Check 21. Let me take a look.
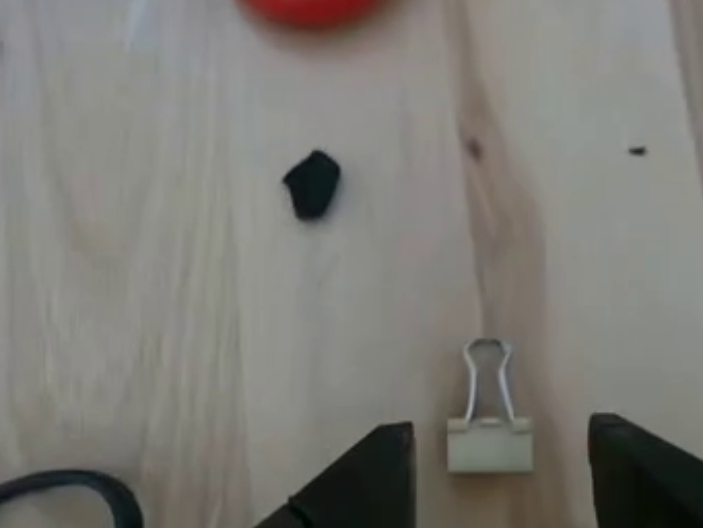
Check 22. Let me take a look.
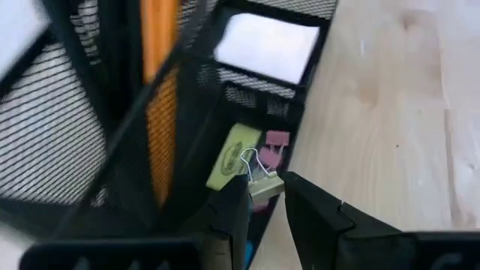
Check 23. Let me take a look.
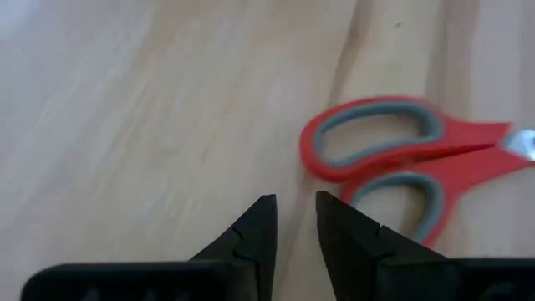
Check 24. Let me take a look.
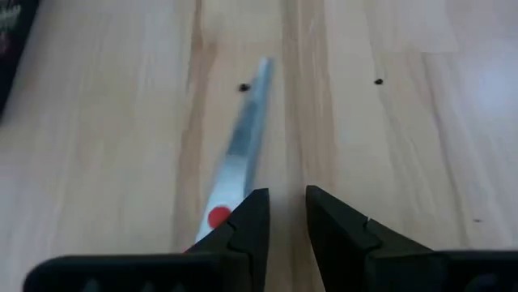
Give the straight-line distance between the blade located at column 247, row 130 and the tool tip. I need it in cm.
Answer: 3.7 centimetres
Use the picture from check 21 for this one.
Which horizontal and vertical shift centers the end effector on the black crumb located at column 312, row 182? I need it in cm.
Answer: left by 3.6 centimetres and up by 3.5 centimetres
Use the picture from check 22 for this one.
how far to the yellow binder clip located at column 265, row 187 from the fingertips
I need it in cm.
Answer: 0.8 centimetres
